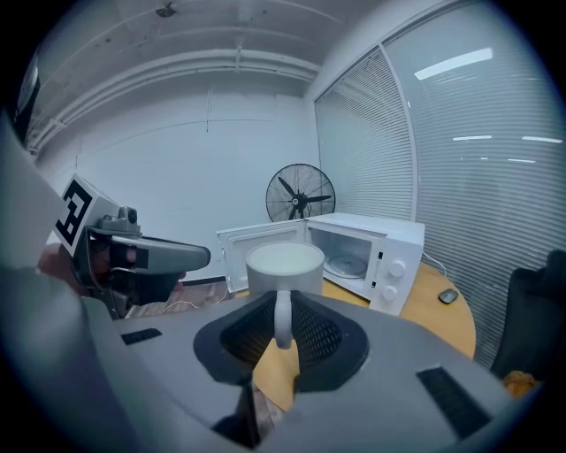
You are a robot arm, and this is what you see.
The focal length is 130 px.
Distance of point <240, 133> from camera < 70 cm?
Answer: No
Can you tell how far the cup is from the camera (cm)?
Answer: It's 12 cm away.
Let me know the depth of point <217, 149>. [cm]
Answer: Roughly 140 cm.
